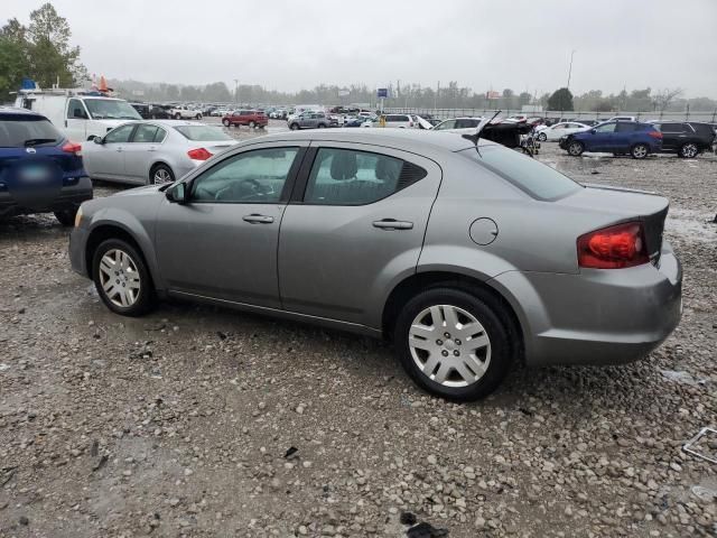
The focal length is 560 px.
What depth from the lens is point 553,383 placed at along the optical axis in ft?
12.1

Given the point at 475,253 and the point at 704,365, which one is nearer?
the point at 475,253

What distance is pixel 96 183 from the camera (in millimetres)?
12070

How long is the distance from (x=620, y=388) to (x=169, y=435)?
2.83 metres

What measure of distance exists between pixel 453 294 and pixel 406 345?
1.55ft

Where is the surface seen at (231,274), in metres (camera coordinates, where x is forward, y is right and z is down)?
(4.02, -0.92, 0.04)

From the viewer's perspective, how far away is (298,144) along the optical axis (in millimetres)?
3861

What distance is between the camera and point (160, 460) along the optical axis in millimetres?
2912

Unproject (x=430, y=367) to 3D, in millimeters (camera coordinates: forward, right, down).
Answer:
(3398, 441, 599)

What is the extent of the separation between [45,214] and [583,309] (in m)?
8.98

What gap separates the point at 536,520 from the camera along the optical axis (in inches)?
98.7

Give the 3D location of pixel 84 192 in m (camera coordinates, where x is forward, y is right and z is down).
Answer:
(7.60, -3.74, -1.05)

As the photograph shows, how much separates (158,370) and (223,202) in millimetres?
1276

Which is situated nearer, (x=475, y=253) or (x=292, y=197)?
(x=475, y=253)

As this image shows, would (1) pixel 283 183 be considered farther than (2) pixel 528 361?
Yes

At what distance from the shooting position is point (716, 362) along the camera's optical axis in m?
4.05

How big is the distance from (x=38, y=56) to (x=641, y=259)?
49873 mm

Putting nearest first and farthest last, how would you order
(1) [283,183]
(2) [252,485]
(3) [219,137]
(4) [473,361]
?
(2) [252,485] → (4) [473,361] → (1) [283,183] → (3) [219,137]

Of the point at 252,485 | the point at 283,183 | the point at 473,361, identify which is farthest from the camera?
the point at 283,183

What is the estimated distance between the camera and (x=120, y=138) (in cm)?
1077

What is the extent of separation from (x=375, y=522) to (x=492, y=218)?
5.58ft

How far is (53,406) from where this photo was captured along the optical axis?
3.38 m

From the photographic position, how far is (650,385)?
370cm
